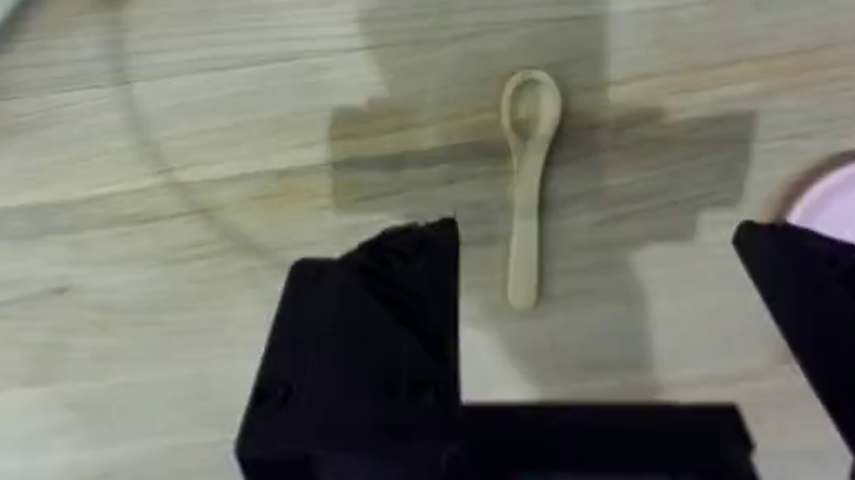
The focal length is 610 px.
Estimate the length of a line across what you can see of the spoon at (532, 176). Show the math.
True span ≈ 11.1 cm
Opposite edges: (532, 71), (532, 306)
Span in pixels = 306 − 71 = 235 px
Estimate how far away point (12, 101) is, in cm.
25.4
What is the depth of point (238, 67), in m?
0.253
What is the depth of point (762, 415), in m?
0.319
